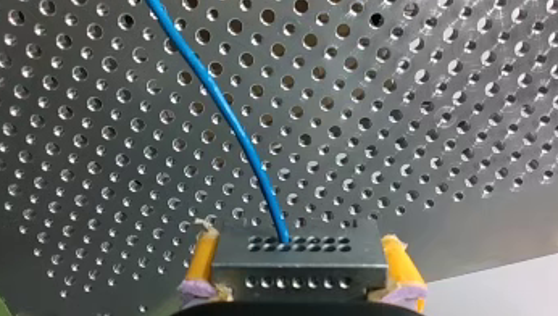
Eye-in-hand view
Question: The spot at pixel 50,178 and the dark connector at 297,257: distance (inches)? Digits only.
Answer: 10.7

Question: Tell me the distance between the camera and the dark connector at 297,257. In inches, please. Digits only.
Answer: 4.4

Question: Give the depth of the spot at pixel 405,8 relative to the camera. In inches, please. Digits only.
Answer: 11.2

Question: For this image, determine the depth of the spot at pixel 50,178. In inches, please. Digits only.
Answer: 13.1

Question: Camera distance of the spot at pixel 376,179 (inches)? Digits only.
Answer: 13.0

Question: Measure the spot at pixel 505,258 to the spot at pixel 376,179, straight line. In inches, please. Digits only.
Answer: 4.6

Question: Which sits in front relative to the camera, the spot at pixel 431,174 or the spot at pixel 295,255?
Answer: spot at pixel 295,255

